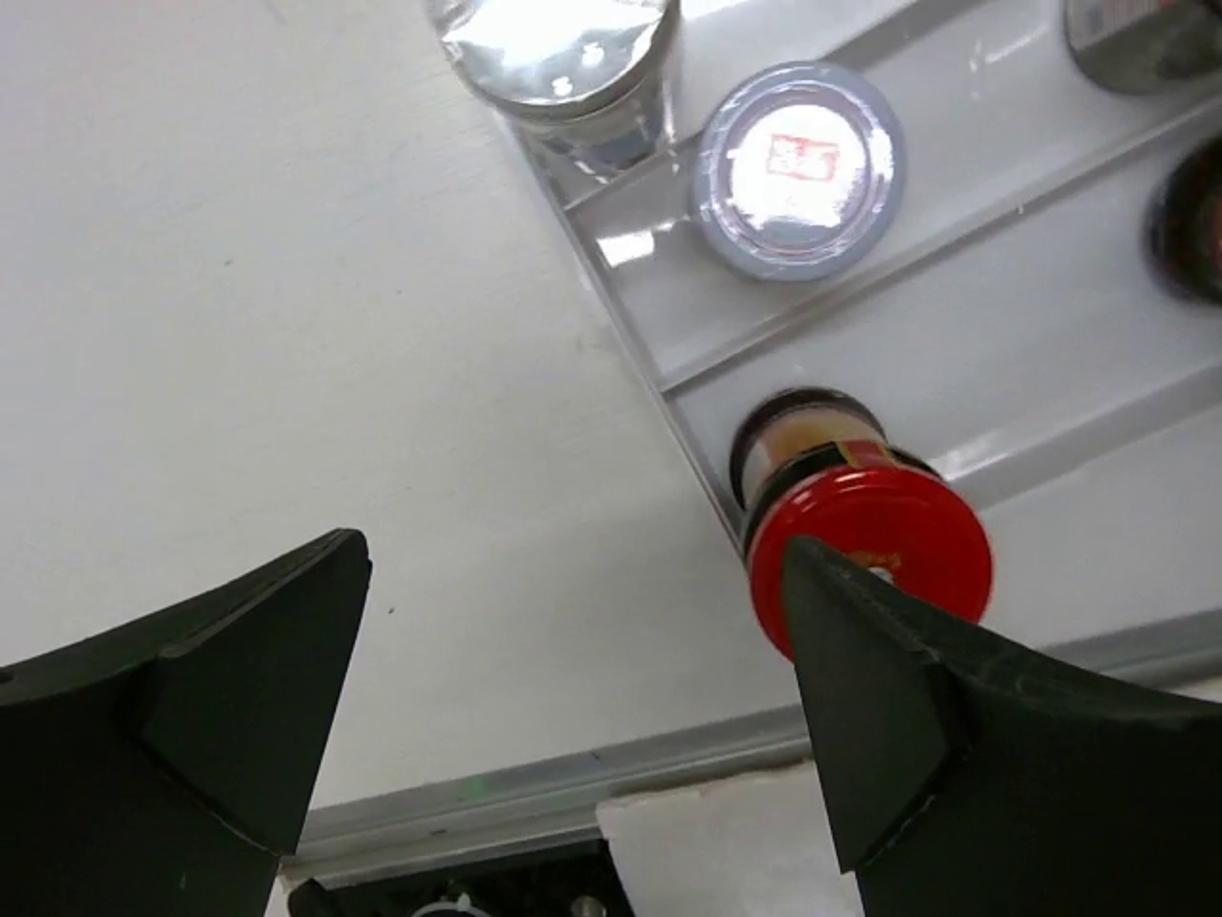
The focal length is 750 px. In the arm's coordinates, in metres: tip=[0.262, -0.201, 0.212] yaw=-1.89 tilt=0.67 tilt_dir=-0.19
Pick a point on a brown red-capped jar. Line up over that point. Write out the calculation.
Brown red-capped jar: pixel (816, 469)
Spot straight below the gripper: (633, 405)
Error right in the picture ≈ 0.059 m
Error up in the picture ≈ 0.002 m
Picture right, in the arm's axes = (cos(yaw), sin(yaw)) = (cos(-1.89), sin(-1.89)) = (-0.314, -0.949)
Picture up, in the arm's axes = (-sin(yaw), cos(yaw)) = (0.949, -0.314)
Move = error right × picture right + error up × picture up = 0.059 × (-0.314, -0.949) + 0.002 × (0.949, -0.314) = (-0.017, -0.057) m
New position = tip + move = (0.262, -0.201) + (-0.017, -0.057) = (0.245, -0.258) m
Distance to move = √((-0.017)² + (-0.057)²) = 0.059 m
Already lined up (within 0.02 m)? 0.059 ≥ 0.02, so no
